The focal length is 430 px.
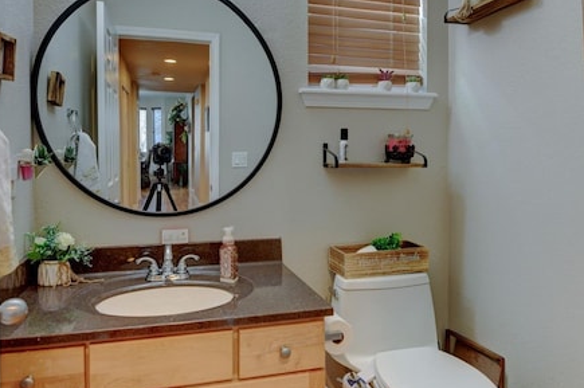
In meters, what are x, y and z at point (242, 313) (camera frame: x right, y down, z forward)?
(-0.14, 0.33, 1.22)

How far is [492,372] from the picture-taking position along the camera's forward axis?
71.3 inches

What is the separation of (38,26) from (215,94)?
26.6 inches

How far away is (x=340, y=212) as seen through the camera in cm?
192

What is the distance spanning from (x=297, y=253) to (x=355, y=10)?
3.68 ft

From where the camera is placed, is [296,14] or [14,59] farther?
[296,14]

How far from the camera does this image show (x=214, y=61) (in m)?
1.72

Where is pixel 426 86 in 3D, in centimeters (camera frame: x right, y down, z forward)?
(63, -51, 202)

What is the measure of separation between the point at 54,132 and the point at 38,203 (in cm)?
27

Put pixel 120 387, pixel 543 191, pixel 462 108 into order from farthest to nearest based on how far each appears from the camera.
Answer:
1. pixel 462 108
2. pixel 543 191
3. pixel 120 387

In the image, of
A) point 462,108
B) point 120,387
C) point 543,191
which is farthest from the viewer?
point 462,108

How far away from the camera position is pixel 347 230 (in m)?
1.94

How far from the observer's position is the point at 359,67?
196 cm

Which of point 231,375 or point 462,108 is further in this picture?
point 462,108

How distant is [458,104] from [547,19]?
0.53m

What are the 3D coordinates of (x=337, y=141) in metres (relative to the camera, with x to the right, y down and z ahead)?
(0.20, -0.23, 1.89)

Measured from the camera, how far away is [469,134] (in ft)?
6.28

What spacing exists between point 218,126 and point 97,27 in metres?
0.58

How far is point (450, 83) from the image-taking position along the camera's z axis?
2.02m

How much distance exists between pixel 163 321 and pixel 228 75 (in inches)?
39.9

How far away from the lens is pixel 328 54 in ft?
6.27

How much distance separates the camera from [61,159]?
159 cm
